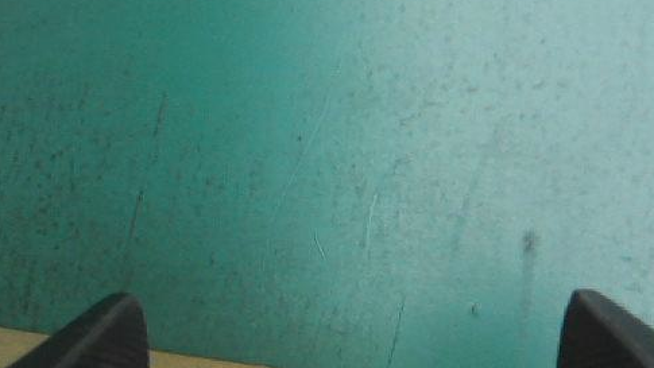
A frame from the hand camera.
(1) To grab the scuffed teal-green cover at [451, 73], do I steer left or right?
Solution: My answer: right.
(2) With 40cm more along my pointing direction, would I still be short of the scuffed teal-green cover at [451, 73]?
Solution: no
